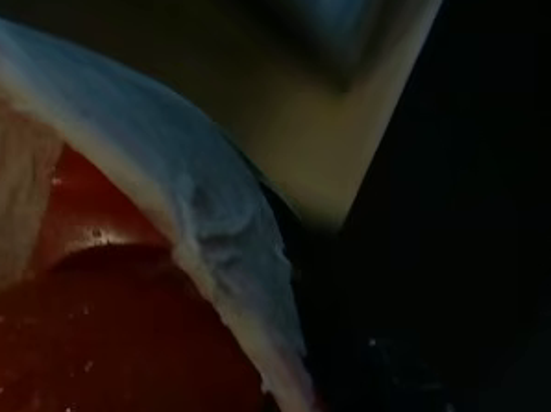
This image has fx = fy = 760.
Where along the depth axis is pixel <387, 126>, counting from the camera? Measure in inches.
25.8
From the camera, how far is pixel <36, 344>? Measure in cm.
10.5
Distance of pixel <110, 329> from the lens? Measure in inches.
4.1
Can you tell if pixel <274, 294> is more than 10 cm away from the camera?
no
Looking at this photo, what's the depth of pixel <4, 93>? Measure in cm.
6.3
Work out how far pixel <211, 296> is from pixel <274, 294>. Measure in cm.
0.7
